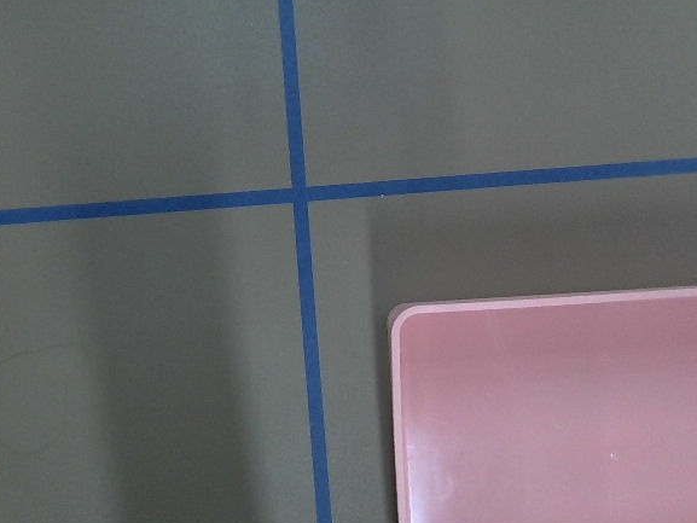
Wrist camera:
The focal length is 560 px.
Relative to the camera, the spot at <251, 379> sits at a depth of 384 mm.
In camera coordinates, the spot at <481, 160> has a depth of 388 mm.
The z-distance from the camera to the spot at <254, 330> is 383 mm.
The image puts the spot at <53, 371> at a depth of 378 mm.
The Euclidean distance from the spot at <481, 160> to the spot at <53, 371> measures 327 mm.
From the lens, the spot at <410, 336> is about 384 mm away.
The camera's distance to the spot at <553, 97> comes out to 389 mm.
